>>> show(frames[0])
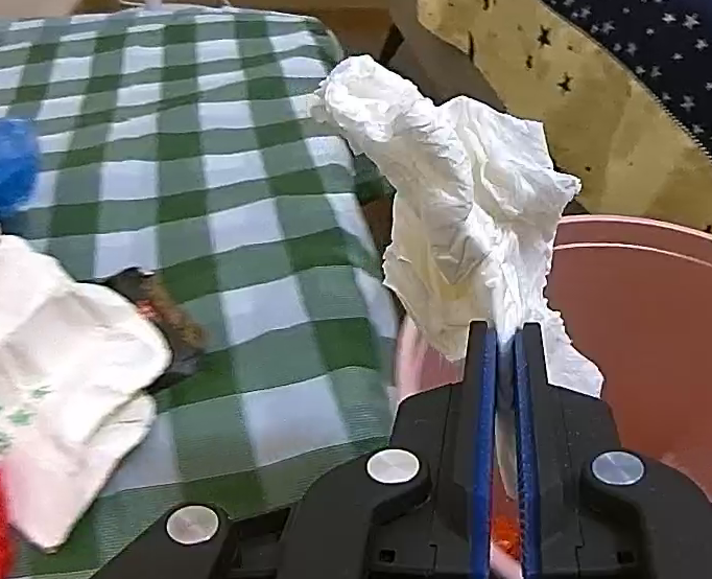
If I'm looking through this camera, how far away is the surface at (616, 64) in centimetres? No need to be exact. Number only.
44
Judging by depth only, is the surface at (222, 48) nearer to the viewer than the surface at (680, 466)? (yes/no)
No.
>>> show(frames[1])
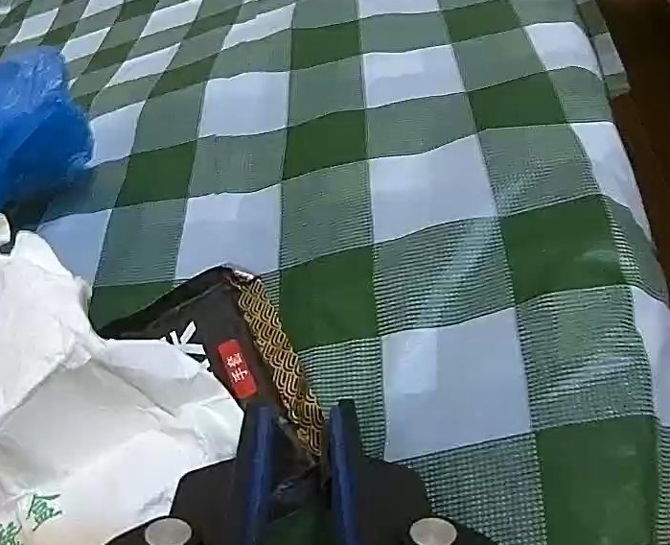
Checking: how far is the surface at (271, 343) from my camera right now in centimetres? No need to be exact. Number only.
14
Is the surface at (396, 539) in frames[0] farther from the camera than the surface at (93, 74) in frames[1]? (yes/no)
No.
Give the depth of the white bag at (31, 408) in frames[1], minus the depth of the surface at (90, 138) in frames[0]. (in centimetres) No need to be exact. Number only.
-25
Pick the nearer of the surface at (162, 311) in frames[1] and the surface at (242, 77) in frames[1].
surface at (162, 311) in frames[1]
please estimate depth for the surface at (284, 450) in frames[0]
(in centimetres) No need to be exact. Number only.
21
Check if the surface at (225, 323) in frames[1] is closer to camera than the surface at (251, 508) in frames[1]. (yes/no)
No.
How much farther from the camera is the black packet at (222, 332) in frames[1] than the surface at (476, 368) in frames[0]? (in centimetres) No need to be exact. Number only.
3
